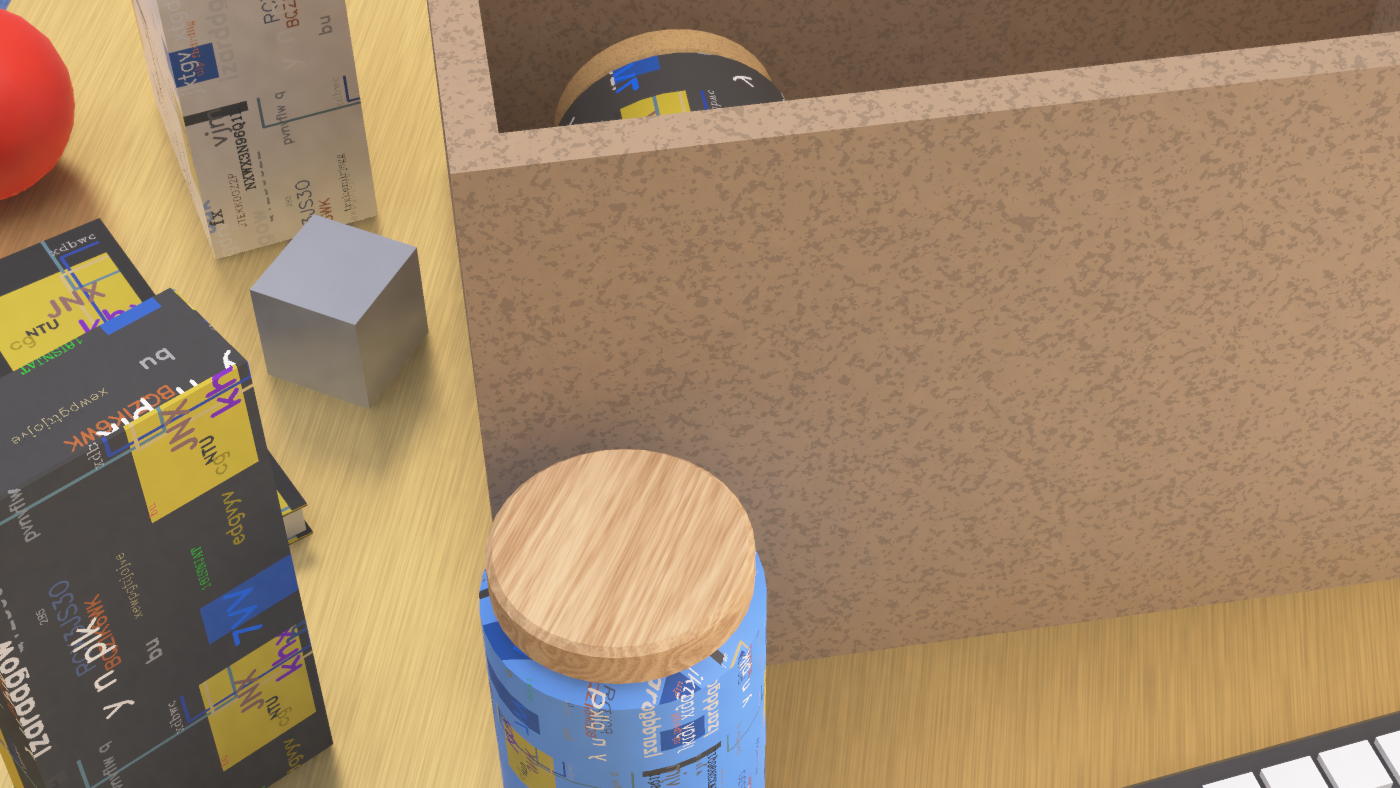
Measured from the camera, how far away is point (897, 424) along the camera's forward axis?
2.196 feet

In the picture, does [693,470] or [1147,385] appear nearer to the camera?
[693,470]

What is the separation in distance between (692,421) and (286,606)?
12.9 cm

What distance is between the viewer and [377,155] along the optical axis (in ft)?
3.007

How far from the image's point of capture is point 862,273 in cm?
62.3

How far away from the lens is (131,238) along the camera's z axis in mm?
886

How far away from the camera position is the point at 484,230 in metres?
0.591

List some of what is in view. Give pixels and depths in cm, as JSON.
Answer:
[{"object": "jar", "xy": [625, 628], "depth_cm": 59.4}]

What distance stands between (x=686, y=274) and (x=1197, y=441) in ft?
0.589

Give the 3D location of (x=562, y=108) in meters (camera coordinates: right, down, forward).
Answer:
(-0.049, -0.102, 0.835)

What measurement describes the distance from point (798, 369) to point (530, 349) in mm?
76

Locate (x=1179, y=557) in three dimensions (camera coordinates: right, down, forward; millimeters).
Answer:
(152, 52, 736)

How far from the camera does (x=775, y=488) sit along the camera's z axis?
681 mm

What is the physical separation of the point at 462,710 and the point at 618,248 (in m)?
0.197

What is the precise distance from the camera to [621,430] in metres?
0.653

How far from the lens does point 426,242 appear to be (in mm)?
882

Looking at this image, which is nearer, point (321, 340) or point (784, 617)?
point (784, 617)
